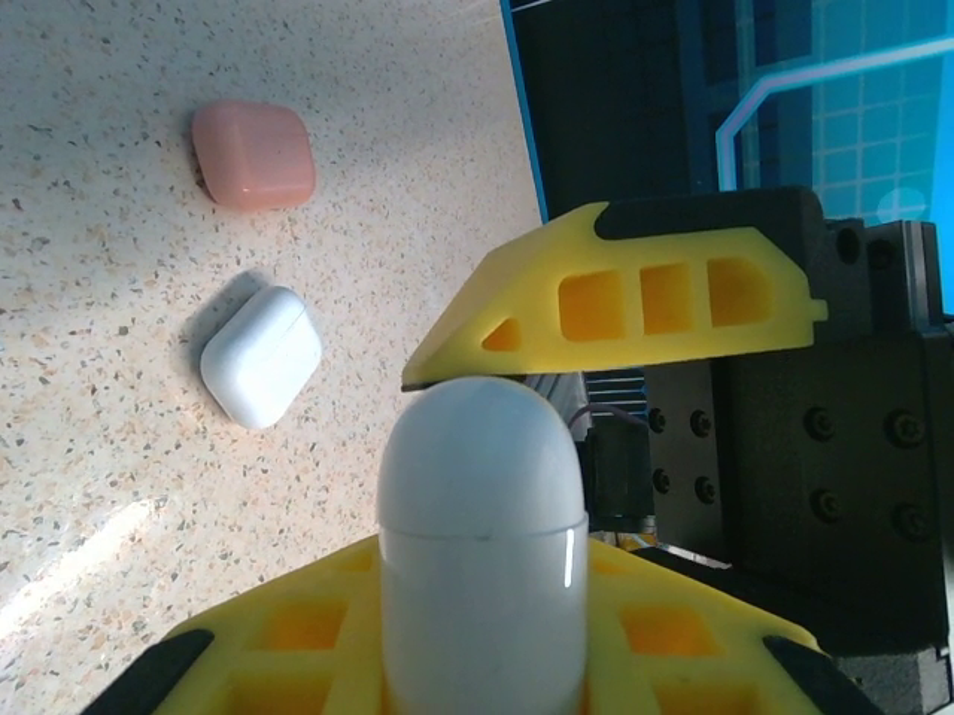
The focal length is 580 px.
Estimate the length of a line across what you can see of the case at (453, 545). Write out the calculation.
Physical size ≈ 2.0 cm
Edge pixels: (379, 545), (588, 545)
Size in the image = 588 − 379 = 209 px
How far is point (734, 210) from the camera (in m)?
0.090
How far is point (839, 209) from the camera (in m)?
0.641
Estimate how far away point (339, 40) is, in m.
0.330
